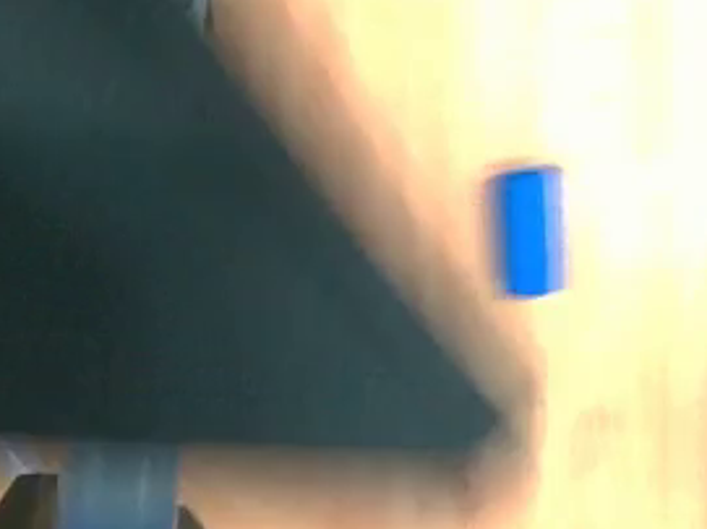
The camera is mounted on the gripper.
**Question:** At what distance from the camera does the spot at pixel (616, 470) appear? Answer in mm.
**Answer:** Close to 330 mm.

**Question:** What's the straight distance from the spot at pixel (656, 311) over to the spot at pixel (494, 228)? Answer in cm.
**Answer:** That's roughly 4.8 cm.

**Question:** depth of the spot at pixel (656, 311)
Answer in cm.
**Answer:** It's roughly 32.2 cm from the lens.

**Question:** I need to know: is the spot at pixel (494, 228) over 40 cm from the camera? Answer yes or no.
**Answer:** No

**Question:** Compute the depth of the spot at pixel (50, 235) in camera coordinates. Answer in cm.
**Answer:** 9.8 cm or so.

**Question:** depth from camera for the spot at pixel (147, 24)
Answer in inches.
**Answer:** The spot at pixel (147, 24) sits about 3.9 in away.

